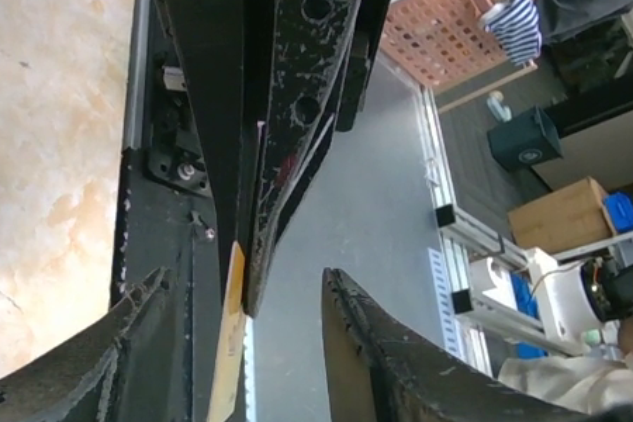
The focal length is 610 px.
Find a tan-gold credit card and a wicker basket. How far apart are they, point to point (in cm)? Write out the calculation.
Tan-gold credit card: pixel (231, 338), depth ≈ 20.9 cm
Wicker basket: pixel (438, 42), depth ≈ 89.1 cm
Gap across the image ≈ 40.2 cm
Depth gap = 89.1 - 20.9 = 68.2 cm
Distance = sqrt(gap across the image^2 + depth gap^2) = sqrt(40.2^2 + 68.2^2) = 79.2 cm
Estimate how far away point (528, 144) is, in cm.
414.0
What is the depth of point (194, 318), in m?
0.448
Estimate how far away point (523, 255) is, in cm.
101.3
